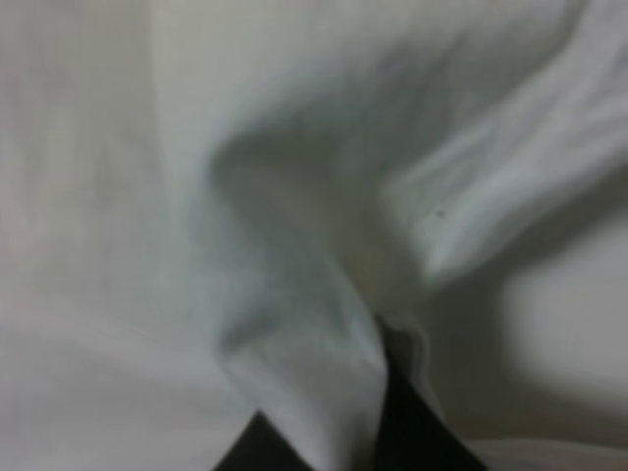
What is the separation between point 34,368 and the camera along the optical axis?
141mm

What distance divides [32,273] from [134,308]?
25 mm

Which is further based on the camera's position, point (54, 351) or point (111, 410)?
point (54, 351)

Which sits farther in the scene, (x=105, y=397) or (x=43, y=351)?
(x=43, y=351)

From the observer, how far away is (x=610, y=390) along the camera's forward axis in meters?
0.099

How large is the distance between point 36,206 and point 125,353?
0.126 ft

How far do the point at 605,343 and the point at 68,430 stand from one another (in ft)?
0.301

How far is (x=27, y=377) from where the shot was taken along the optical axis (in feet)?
0.465

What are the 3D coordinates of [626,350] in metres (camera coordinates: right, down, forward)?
(0.056, 0.020, 0.106)

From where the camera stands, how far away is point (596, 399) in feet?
0.328

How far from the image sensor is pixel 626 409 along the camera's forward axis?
0.096 meters

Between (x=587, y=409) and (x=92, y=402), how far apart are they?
0.274 feet

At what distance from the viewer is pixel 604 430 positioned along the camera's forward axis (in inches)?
3.91

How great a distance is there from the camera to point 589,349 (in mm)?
108

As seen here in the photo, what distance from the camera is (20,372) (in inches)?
5.59

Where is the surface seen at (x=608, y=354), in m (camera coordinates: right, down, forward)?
(0.053, 0.021, 0.107)
